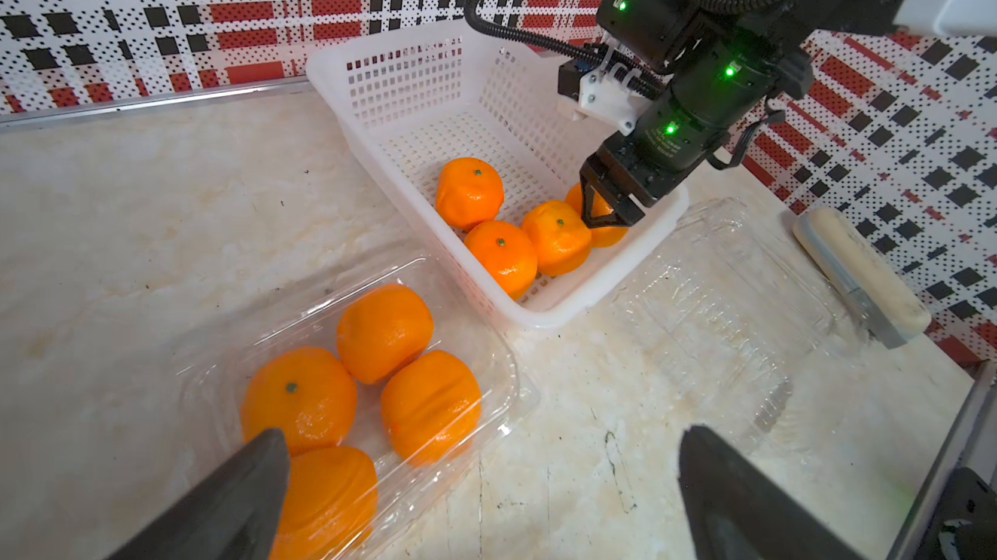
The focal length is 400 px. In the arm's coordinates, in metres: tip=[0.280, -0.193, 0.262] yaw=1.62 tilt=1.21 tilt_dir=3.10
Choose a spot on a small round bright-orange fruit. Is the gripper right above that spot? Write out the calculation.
Small round bright-orange fruit: pixel (302, 389)
Spot straight below the gripper: (400, 552)
Gap right in the image ≈ -0.078 m
Gap up in the image ≈ 0.076 m
Image right, in the arm's axes = (cos(yaw), sin(yaw)) = (cos(1.62), sin(1.62)) = (-0.049, 0.999)
Image up, in the arm's axes = (-sin(yaw), cos(yaw)) = (-0.999, -0.049)
Move = gap right * image right + gap up * image up = -0.078 * (-0.049, 0.999) + 0.076 * (-0.999, -0.049) = (-0.072, -0.082) m
New position = tip + move = (0.280, -0.193) + (-0.072, -0.082) = (0.208, -0.275) m
Distance to move = sqrt((-0.072)^2 + (-0.082)^2) = 0.109 m
Lined up (within 0.02 m)? 0.109 >= 0.02, so no
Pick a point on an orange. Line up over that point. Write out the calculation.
Orange: pixel (386, 322)
Spot straight below the gripper: (400, 552)
Gap right in the image ≈ -0.031 m
Gap up in the image ≈ 0.122 m
Image right, in the arm's axes = (cos(yaw), sin(yaw)) = (cos(1.62), sin(1.62)) = (-0.049, 0.999)
Image up, in the arm's axes = (-sin(yaw), cos(yaw)) = (-0.999, -0.049)
Move = gap right * image right + gap up * image up = -0.031 * (-0.049, 0.999) + 0.122 * (-0.999, -0.049) = (-0.120, -0.037) m
New position = tip + move = (0.280, -0.193) + (-0.120, -0.037) = (0.160, -0.230) m
Distance to move = sqrt((-0.120)^2 + (-0.037)^2) = 0.126 m
Lined up to begin with (within 0.02 m)? 0.126 >= 0.02, so no
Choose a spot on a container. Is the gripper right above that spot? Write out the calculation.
Container: pixel (298, 320)
Spot straight below the gripper: (400, 552)
Gap right in the image ≈ -0.108 m
Gap up in the image ≈ 0.149 m
Image right, in the arm's axes = (cos(yaw), sin(yaw)) = (cos(1.62), sin(1.62)) = (-0.049, 0.999)
Image up, in the arm's axes = (-sin(yaw), cos(yaw)) = (-0.999, -0.049)
Move = gap right * image right + gap up * image up = -0.108 * (-0.049, 0.999) + 0.149 * (-0.999, -0.049) = (-0.144, -0.115) m
New position = tip + move = (0.280, -0.193) + (-0.144, -0.115) = (0.136, -0.308) m
Distance to move = sqrt((-0.144)^2 + (-0.115)^2) = 0.184 m
Lined up (within 0.02 m)? 0.184 >= 0.02, so no
